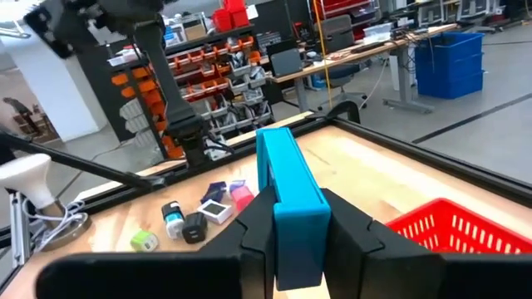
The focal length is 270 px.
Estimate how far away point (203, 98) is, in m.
2.261
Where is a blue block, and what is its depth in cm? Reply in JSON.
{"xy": [302, 210], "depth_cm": 7.8}
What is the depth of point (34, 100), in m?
4.370
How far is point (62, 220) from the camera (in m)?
0.536
